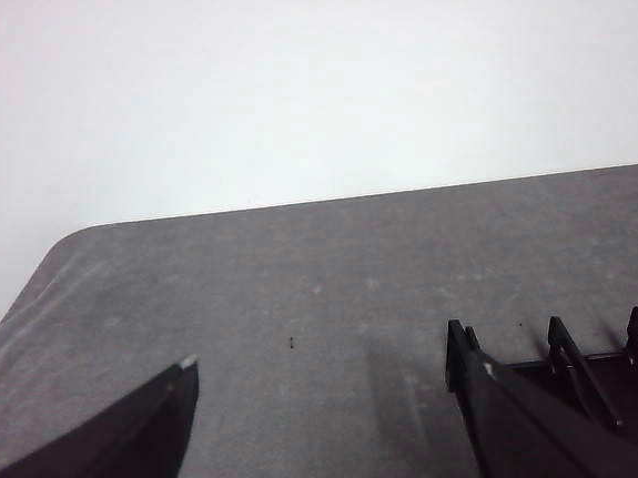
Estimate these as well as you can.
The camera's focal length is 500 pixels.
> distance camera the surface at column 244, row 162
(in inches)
roughly 28.7 in
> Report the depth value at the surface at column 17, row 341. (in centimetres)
roughly 57.9 cm
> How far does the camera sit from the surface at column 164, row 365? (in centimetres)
roughly 52.0 cm
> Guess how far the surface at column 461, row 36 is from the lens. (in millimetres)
roughly 642 mm
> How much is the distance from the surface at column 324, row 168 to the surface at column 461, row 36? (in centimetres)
roughly 24.9 cm
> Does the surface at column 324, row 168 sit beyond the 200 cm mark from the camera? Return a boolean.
false
